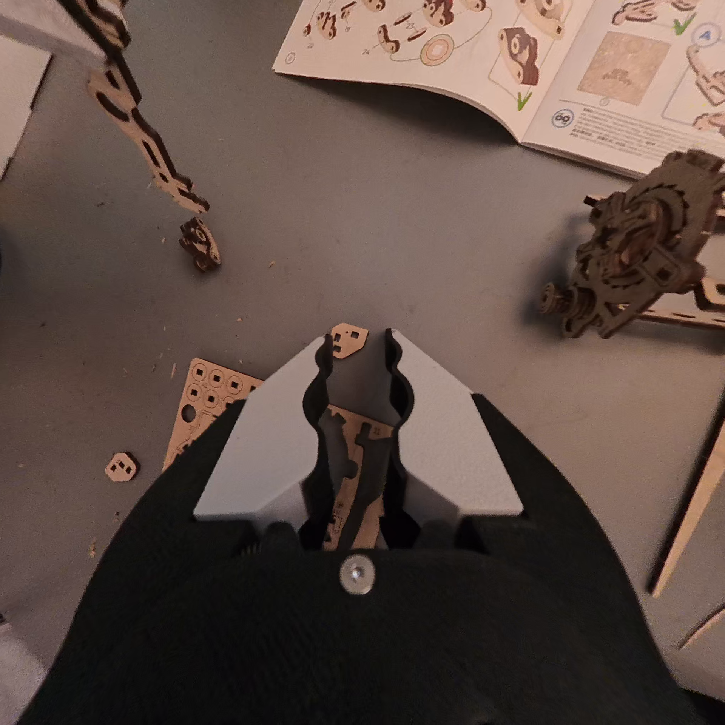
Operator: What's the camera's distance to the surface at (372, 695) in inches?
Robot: approx. 1.5 inches
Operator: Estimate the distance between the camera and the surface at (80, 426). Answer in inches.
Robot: approx. 7.8 inches
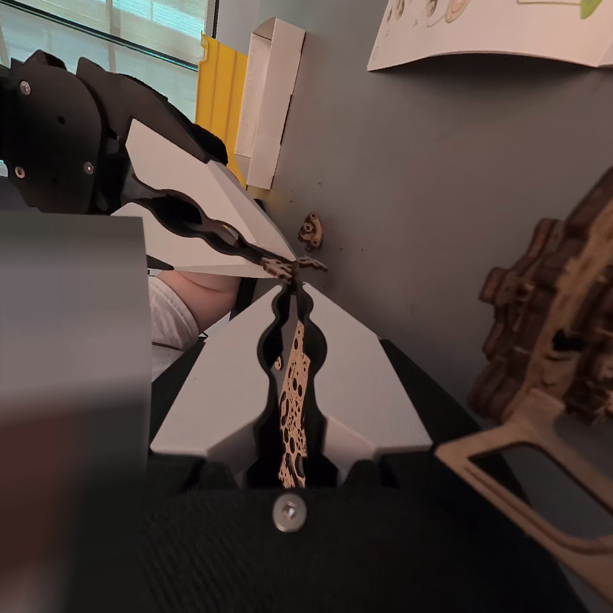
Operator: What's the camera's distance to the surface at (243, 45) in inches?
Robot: approx. 87.8 inches
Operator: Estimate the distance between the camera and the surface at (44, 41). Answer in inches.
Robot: approx. 77.9 inches
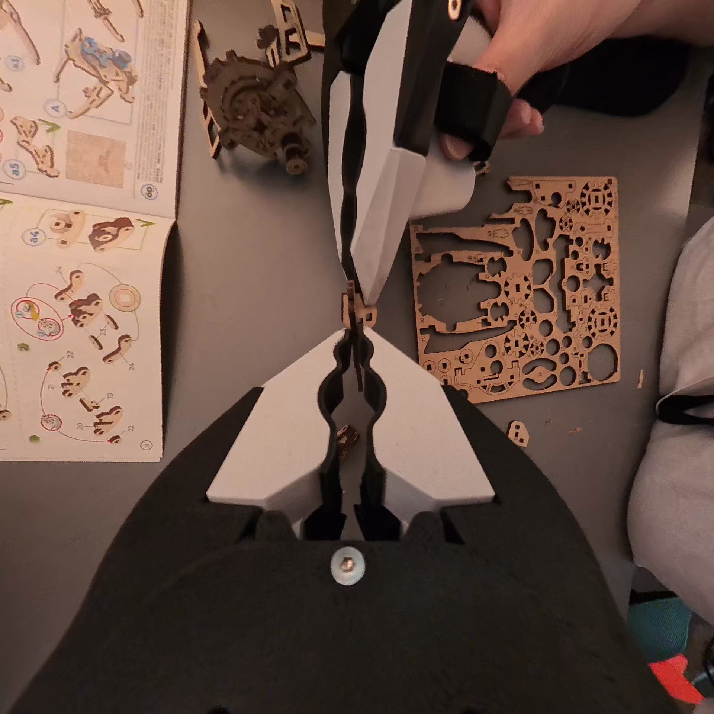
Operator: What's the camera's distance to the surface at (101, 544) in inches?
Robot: approx. 7.2 inches
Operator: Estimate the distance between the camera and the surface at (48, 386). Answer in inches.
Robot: approx. 6.5 inches
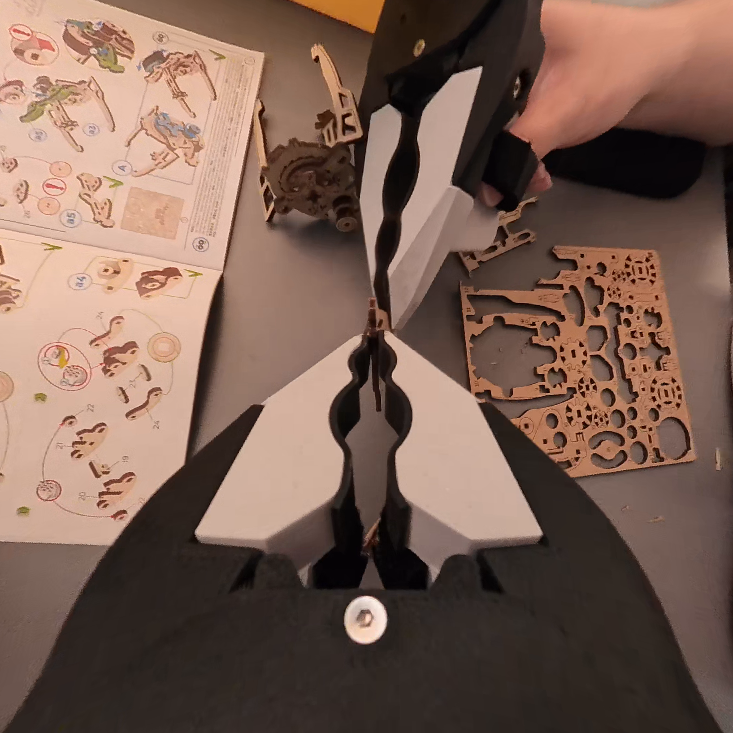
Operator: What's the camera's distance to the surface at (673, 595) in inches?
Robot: approx. 9.5 inches
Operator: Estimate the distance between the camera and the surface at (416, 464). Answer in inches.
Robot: approx. 3.1 inches
